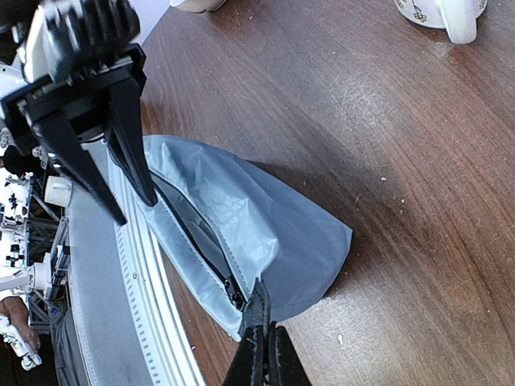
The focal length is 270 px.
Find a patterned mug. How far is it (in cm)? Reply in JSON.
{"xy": [453, 15], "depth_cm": 11.9}
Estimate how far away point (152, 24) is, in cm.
57.7
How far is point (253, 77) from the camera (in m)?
0.290
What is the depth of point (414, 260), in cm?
16.0
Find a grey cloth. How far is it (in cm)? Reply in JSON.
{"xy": [222, 209], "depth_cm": 15.9}
